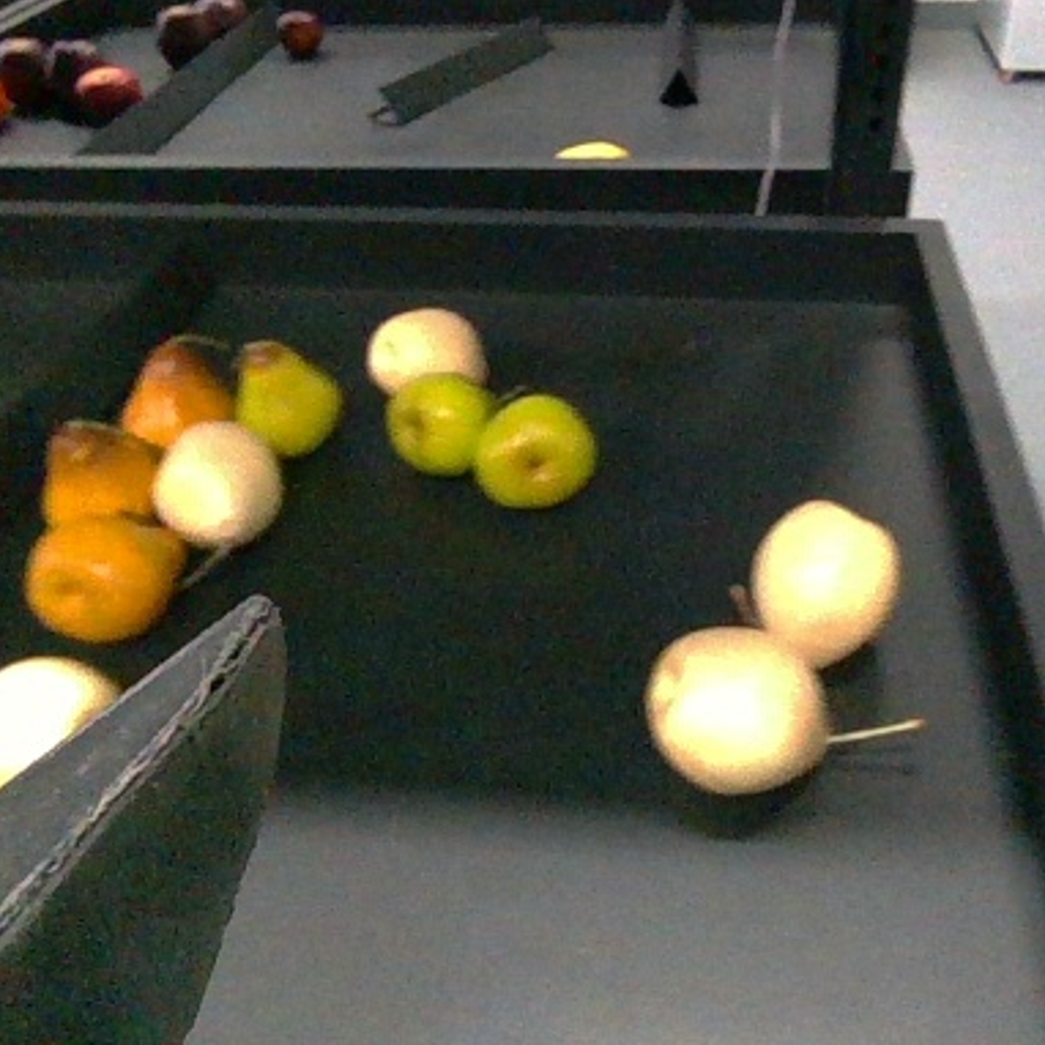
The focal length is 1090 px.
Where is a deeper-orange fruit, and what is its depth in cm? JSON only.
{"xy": [102, 573], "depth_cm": 61.8}
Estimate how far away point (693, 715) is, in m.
0.508
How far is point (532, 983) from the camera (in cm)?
45.9
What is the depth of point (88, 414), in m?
0.835
